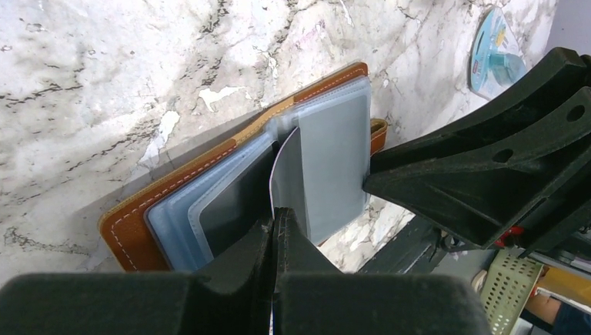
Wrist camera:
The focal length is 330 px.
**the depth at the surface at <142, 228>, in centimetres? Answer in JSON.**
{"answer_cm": 11.5}

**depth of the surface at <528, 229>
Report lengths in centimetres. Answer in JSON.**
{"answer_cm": 18.4}

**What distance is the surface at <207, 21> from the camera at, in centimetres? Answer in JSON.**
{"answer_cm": 12.1}

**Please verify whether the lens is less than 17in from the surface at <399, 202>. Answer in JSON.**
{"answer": true}

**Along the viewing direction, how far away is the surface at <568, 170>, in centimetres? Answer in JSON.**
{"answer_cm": 15.1}

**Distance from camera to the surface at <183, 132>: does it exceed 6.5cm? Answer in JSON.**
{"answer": true}

